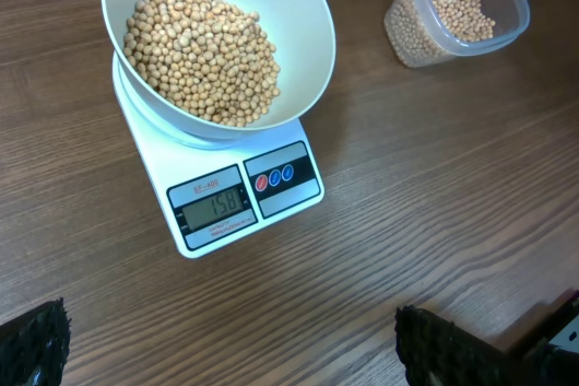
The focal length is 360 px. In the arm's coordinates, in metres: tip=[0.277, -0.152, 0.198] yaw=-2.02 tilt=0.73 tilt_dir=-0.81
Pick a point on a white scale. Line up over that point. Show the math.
White scale: at (232, 186)
Where the gripper would land: (162, 290)
Gap right in the image ≈ 0.053 m
Gap up in the image ≈ 0.088 m
Image right, in the arm's axes = (cos(yaw), sin(yaw)) = (cos(-2.02), sin(-2.02)) = (-0.434, -0.901)
Image up, in the arm's axes = (-sin(yaw), cos(yaw)) = (0.901, -0.434)
Move = gap right × image right + gap up × image up = 0.053 × (-0.434, -0.901) + 0.088 × (0.901, -0.434) = (0.056, -0.086) m
New position = tip + move = (0.277, -0.152) + (0.056, -0.086) = (0.333, -0.238) m
Distance to move = √(0.056² + (-0.086)²) = 0.103 m
Lined up to begin with (within 0.02 m)? 0.103 ≥ 0.02, so no
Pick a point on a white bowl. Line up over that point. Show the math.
White bowl: at (295, 20)
Where the gripper would land: (162, 290)
Gap right in the image ≈ 0.090 m
Gap up in the image ≈ 0.221 m
Image right, in the arm's axes = (cos(yaw), sin(yaw)) = (cos(-2.02), sin(-2.02)) = (-0.434, -0.901)
Image up, in the arm's axes = (-sin(yaw), cos(yaw)) = (0.901, -0.434)
Move = gap right × image right + gap up × image up = 0.090 × (-0.434, -0.901) + 0.221 × (0.901, -0.434) = (0.160, -0.177) m
New position = tip + move = (0.277, -0.152) + (0.160, -0.177) = (0.437, -0.329) m
Distance to move = √(0.160² + (-0.177)²) = 0.239 m
Lined up to begin with (within 0.02 m)? 0.239 ≥ 0.02, so no
